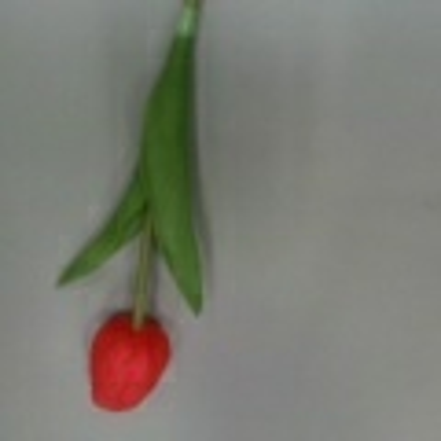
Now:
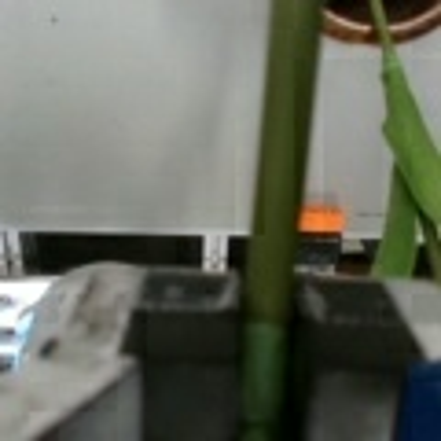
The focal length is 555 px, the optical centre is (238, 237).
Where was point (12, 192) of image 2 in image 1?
out of view
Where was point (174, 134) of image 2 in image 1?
out of view
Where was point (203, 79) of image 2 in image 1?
out of view
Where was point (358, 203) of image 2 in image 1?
out of view
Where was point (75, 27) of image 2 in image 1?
out of view
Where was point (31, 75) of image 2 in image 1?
out of view
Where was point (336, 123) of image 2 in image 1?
out of view
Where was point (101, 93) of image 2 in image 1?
out of view
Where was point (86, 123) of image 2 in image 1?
out of view
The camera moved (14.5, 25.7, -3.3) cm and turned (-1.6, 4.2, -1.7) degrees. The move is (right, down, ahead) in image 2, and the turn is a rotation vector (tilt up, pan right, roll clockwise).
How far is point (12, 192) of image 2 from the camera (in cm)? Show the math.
Same point in image 1: out of view, so can't triangulate
Depth by eye ≈ 39.2 cm
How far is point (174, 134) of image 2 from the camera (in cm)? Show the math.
Same point in image 1: out of view, so can't triangulate
Depth by eye ≈ 38.0 cm
